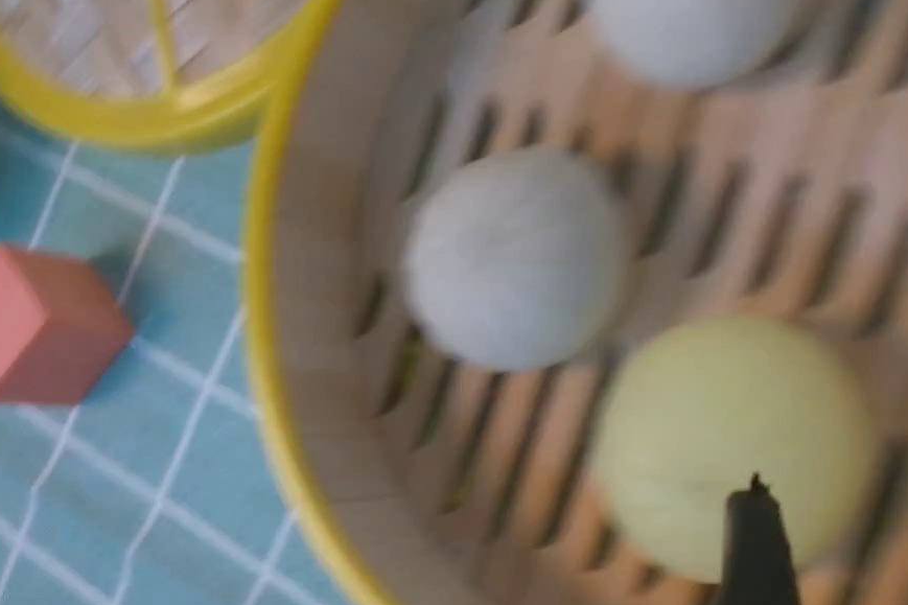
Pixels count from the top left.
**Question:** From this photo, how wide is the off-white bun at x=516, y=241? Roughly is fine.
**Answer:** It's about 5 cm across.

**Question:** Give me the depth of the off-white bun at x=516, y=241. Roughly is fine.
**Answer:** Depth: 20 cm.

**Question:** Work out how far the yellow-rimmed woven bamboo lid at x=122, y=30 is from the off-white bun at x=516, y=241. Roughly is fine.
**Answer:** About 20 cm, straight-line.

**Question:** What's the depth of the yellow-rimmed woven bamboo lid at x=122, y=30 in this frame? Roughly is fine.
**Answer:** I'd estimate 31 cm.

